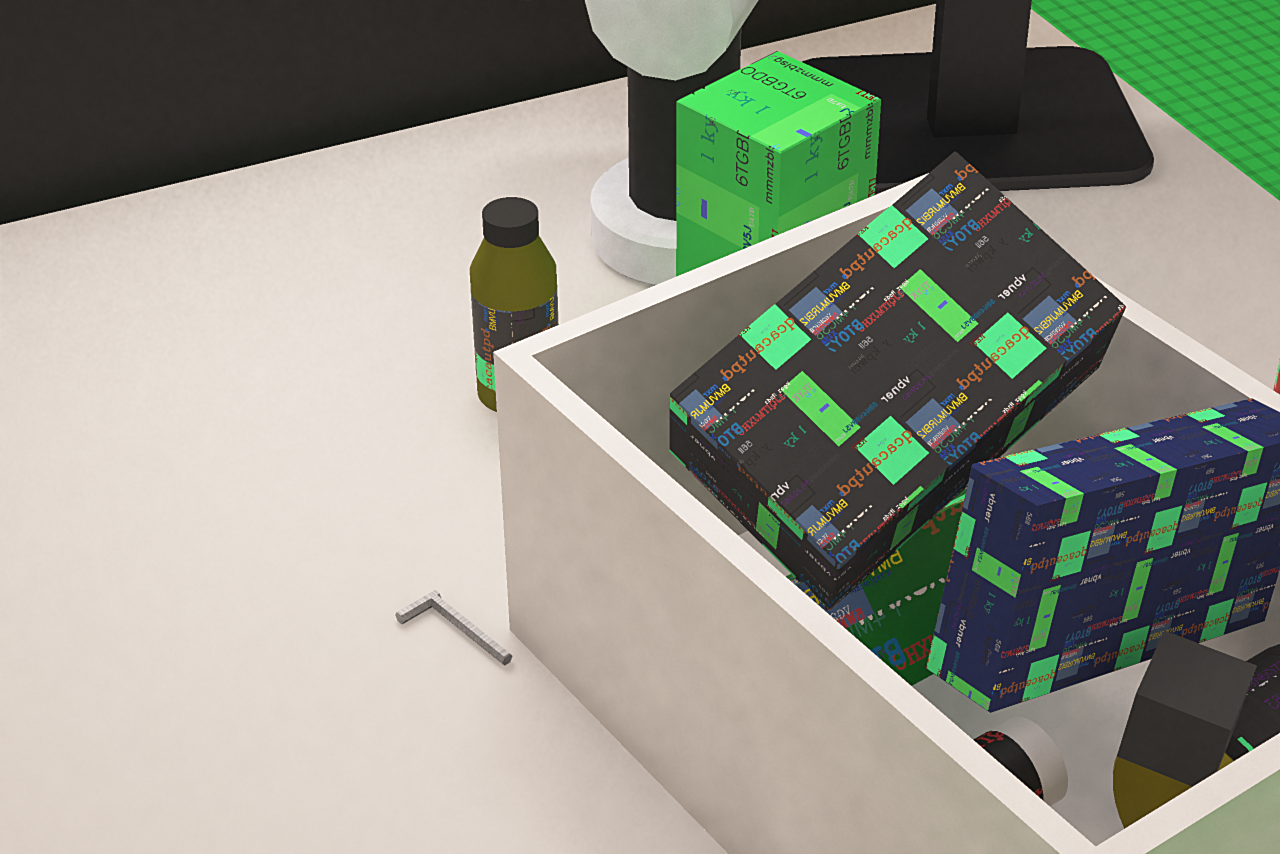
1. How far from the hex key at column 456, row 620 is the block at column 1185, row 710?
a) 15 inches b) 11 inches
a
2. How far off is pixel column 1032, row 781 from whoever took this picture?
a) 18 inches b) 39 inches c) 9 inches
b
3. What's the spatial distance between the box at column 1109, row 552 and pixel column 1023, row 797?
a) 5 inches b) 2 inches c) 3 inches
a
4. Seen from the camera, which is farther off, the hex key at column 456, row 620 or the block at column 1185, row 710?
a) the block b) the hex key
b
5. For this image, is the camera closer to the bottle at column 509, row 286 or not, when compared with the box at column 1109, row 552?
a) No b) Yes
a
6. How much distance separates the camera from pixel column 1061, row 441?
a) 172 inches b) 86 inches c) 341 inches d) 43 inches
d
